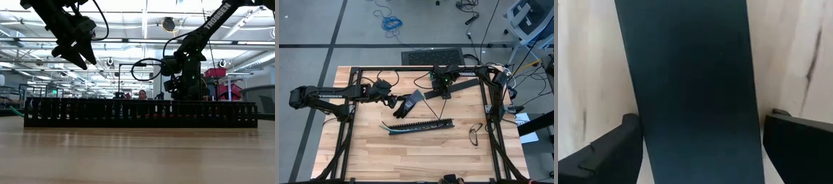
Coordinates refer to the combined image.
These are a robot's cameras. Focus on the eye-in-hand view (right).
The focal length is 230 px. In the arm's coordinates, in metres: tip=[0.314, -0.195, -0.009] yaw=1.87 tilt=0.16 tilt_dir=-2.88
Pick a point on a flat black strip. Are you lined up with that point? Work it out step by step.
Flat black strip: at (679, 37)
Spot straight below the gripper: (702, 122)
Gap right in the picture: about -0.011 m
Gap up in the picture: about 0.039 m
Picture right, in the arm's axes = (cos(yaw), sin(yaw)) = (cos(1.87), sin(1.87)) = (-0.295, 0.956)
Picture up, in the arm's axes = (-sin(yaw), cos(yaw)) = (-0.956, -0.295)
Move = gap right * picture right + gap up * picture up = -0.011 * (-0.295, 0.956) + 0.039 * (-0.956, -0.295) = (-0.034, -0.022) m
New position = tip + move = (0.314, -0.195) + (-0.034, -0.022) = (0.280, -0.217) m
Distance to move = sqrt((-0.034)^2 + (-0.022)^2) = 0.040 m
Lined up (within 0.02 m)? 0.040 >= 0.02, so no
